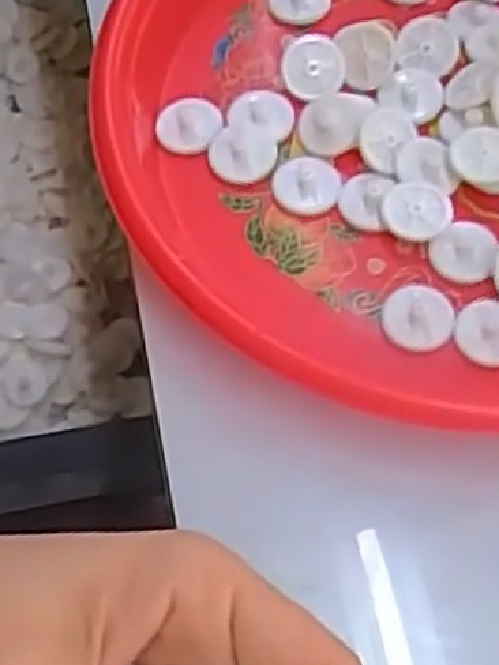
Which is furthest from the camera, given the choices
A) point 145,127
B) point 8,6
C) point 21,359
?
point 8,6

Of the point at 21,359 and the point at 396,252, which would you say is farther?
the point at 21,359

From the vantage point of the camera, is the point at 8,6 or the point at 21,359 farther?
the point at 8,6

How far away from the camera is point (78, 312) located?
0.505 metres

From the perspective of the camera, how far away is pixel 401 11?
0.351 m

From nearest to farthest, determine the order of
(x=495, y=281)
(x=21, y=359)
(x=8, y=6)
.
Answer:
(x=495, y=281) < (x=21, y=359) < (x=8, y=6)

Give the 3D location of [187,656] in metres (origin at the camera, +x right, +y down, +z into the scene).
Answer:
(-0.013, 0.068, 0.208)

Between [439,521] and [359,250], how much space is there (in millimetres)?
89

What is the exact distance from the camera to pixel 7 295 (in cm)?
50.6

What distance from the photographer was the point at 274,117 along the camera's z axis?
0.332m

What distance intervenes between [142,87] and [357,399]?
0.137 metres

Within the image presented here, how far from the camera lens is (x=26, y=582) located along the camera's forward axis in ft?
0.675

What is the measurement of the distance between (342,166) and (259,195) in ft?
0.095

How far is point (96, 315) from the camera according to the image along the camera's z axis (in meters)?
0.507

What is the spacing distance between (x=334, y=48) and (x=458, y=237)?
0.082 metres

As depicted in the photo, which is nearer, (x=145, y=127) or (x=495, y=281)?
(x=495, y=281)

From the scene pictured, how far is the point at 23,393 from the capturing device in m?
0.477

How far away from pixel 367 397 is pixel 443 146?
0.340 feet

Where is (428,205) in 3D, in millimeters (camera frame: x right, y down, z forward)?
(57, -40, 313)

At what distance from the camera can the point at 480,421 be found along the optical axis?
0.260 meters

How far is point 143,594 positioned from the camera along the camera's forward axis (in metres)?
0.206

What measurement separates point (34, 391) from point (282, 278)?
209 mm

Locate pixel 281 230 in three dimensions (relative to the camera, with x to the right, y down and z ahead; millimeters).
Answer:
(11, -32, 317)
